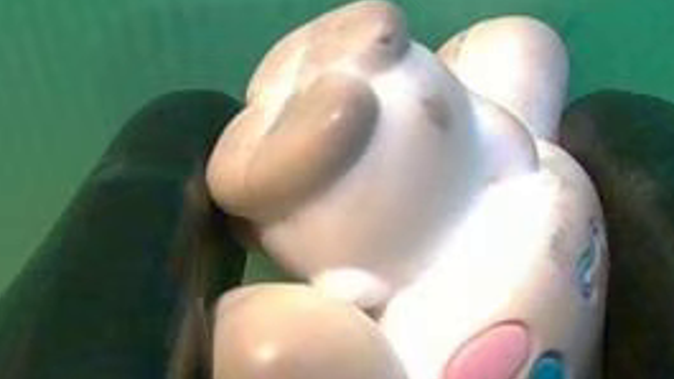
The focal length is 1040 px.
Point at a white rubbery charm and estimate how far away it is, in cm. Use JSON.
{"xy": [398, 174], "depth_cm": 7.6}
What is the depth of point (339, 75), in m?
0.079
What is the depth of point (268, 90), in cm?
8.5
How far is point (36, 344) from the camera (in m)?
0.064
